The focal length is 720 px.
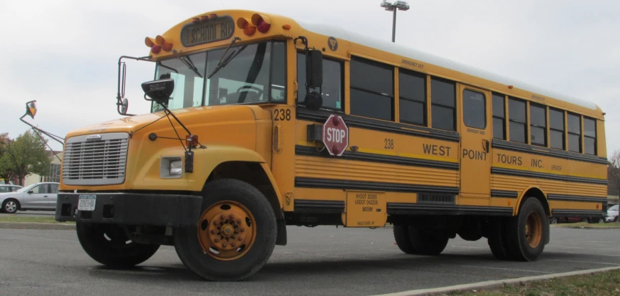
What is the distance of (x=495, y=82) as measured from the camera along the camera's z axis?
1181 centimetres

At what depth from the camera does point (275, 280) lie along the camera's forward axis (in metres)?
7.63

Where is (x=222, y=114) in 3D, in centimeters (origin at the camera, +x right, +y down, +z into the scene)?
(-93, -35, 761)

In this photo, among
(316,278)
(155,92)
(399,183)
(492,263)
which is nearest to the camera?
(155,92)

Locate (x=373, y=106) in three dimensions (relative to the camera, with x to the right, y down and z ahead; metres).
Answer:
(0.82, -0.54, 9.26)

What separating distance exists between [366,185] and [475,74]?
3.47 metres

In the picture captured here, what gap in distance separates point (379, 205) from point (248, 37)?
9.01ft

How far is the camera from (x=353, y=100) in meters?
8.95

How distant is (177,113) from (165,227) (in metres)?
1.19

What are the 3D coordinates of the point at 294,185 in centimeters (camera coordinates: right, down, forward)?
(-17, 42, 806)

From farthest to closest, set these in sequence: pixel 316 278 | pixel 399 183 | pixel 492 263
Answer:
pixel 492 263 → pixel 399 183 → pixel 316 278

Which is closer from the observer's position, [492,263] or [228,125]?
[228,125]

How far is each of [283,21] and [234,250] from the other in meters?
2.66

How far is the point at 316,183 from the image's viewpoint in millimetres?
8312

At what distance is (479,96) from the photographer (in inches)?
447

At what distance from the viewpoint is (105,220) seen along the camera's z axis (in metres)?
6.96

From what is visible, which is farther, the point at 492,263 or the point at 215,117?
the point at 492,263

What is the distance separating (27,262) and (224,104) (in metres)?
3.14

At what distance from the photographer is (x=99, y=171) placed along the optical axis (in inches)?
289

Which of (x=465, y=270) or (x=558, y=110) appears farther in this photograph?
(x=558, y=110)

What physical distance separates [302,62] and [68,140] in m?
2.73

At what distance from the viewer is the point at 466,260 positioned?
11.8m

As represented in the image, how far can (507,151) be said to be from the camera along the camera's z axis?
11.7m
